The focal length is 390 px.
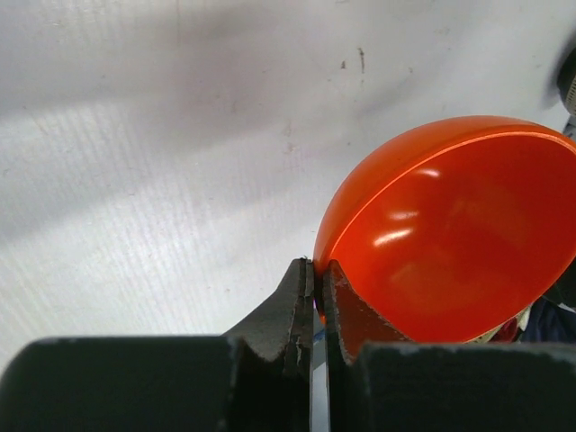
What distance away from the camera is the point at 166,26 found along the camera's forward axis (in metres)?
0.171

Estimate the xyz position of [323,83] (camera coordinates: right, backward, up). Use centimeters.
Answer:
(2.2, -23.9, 8.1)

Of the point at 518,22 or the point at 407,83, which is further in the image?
the point at 518,22

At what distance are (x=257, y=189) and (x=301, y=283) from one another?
0.148 meters

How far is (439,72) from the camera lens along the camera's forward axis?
0.999 ft

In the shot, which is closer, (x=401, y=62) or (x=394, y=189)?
(x=394, y=189)

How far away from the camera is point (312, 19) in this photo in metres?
0.210

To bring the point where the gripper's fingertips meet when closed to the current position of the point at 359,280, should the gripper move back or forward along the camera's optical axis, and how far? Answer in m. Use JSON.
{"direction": "forward", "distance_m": 0.036}

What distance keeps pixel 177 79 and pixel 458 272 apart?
16.3 centimetres

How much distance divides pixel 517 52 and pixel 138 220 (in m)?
0.381

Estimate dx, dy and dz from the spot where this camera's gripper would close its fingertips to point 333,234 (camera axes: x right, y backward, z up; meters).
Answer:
(0.002, 0.022, 0.014)

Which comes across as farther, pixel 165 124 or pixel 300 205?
pixel 300 205

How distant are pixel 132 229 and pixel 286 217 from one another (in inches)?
4.25

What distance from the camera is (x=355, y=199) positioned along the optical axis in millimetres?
124

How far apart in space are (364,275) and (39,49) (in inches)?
6.29

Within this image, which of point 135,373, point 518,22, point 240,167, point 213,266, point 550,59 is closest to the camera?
point 135,373

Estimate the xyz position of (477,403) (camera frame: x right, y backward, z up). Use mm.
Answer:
(15, -28, -14)

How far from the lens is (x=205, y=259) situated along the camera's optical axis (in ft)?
0.849

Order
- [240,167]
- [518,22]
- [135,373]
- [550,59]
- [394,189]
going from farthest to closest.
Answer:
[550,59] > [518,22] > [240,167] > [394,189] > [135,373]

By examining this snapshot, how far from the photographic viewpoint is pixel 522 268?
0.174 meters

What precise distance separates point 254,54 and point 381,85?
4.28 inches

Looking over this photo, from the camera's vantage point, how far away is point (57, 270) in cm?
20.1

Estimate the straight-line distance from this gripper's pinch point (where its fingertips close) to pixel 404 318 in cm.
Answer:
6.7

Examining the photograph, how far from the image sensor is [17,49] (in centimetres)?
14.7

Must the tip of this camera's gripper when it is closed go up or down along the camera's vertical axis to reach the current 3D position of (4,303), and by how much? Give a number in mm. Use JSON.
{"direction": "down", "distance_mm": 21}

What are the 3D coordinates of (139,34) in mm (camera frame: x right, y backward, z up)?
(-60, -167, 74)

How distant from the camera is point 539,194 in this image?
15.6cm
